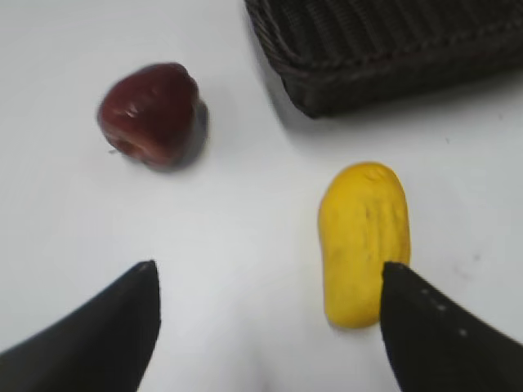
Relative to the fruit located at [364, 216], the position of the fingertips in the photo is lower.
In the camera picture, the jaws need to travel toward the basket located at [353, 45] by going up.
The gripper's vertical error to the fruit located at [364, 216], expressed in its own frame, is 0.04 m down.
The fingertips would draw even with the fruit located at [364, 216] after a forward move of 0.14 m.
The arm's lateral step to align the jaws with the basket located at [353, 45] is 0.07 m right.
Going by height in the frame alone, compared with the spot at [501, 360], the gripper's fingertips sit higher.
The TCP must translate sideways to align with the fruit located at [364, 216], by 0.06 m right.
